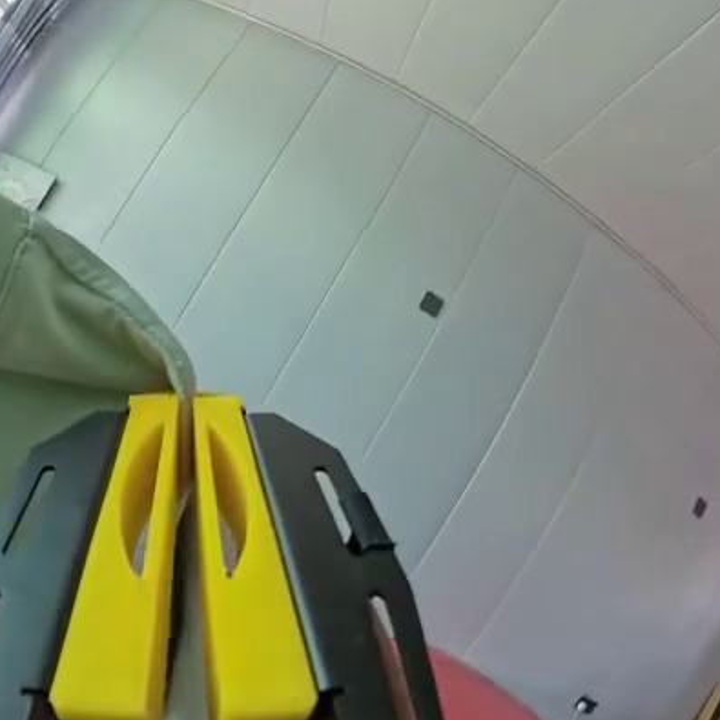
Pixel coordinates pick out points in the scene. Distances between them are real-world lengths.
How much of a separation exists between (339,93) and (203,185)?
96.3 centimetres

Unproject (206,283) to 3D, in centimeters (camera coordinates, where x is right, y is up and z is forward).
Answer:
(-77.6, 41.0, 258.2)

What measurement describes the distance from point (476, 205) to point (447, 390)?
1.032 m

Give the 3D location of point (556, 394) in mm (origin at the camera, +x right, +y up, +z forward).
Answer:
(1099, -167, 2836)

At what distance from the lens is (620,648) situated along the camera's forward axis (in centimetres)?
279.0

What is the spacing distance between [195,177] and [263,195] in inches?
15.15

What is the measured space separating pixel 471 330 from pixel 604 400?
889 mm

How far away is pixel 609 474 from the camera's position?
2848 millimetres

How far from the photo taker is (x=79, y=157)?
251.6 cm

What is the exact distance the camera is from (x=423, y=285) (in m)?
2.778

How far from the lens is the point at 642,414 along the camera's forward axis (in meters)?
2.908

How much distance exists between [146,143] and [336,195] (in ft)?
3.609

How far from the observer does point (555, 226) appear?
114.78 inches

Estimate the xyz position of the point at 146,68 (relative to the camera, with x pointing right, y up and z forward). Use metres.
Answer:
(-1.137, 1.790, 2.645)

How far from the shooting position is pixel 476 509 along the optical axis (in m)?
2.715

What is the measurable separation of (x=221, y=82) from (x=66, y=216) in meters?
1.189

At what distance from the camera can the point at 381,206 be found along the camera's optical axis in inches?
109.51

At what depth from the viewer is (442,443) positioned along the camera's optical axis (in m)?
2.722
